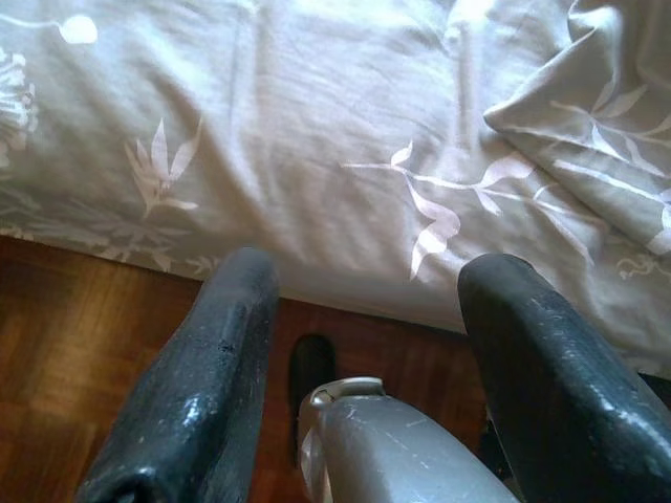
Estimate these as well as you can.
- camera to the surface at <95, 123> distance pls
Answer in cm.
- Roughly 23.7 centimeters.
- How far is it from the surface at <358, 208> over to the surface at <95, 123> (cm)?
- I get 15.7 centimeters.
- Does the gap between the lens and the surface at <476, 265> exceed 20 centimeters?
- no
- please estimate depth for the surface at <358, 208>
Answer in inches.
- Estimated at 9.6 inches.
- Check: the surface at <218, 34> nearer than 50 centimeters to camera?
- yes
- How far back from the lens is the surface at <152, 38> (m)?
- It's 0.239 meters away.
